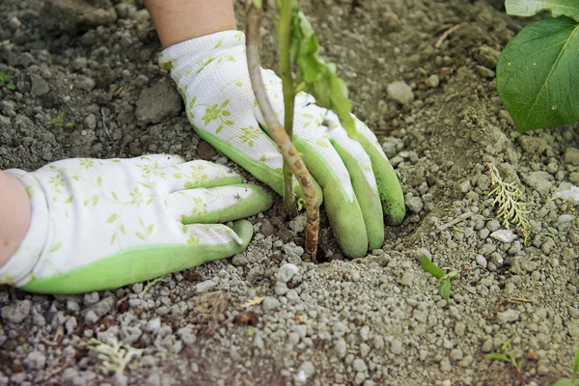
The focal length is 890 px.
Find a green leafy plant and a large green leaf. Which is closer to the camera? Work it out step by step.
Green leafy plant: at (440, 276), depth ≈ 60.7 cm
Large green leaf: at (318, 71), depth ≈ 51.0 cm
Compare the depths: 51.0 < 60.7
Answer: large green leaf
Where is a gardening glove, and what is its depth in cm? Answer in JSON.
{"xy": [314, 137], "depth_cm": 63.8}
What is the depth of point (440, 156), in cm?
69.6
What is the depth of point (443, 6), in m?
0.812
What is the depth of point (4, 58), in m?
0.722
